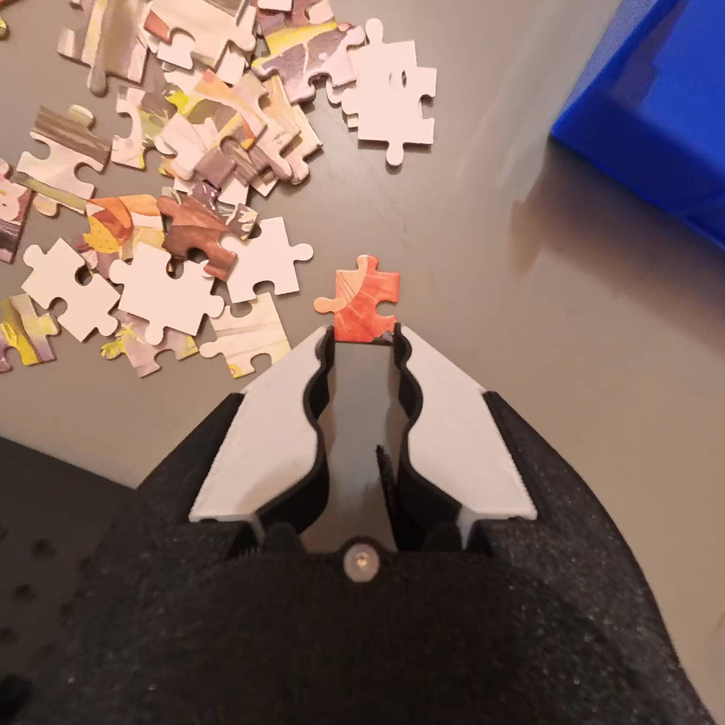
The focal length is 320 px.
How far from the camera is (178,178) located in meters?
0.141

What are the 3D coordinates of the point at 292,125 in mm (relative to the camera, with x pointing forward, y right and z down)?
(135, -30, -101)

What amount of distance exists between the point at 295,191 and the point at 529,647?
0.542ft

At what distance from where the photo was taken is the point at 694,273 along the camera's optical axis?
6.29 inches

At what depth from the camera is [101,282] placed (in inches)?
5.63

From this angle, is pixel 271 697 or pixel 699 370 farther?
pixel 699 370

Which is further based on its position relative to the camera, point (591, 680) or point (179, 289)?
point (179, 289)

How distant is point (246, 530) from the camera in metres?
0.062

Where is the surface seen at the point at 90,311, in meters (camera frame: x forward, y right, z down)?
(0.146, -0.124, -0.024)

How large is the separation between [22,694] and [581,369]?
310 mm

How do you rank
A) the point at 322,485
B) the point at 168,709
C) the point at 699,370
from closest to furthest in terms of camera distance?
the point at 168,709 → the point at 322,485 → the point at 699,370

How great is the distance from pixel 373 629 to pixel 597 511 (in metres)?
0.049

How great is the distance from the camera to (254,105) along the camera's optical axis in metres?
0.134

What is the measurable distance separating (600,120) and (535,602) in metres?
0.147

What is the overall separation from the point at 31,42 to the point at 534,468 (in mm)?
245

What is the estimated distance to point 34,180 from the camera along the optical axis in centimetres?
13.9

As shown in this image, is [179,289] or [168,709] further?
[179,289]

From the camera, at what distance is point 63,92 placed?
0.447ft

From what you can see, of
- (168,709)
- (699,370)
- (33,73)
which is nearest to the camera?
(168,709)

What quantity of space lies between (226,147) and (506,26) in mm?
136

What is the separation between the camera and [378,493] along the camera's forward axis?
167mm

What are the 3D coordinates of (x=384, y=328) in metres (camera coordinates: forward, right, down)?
(0.156, 0.011, -0.017)

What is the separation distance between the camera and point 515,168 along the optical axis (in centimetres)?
14.9
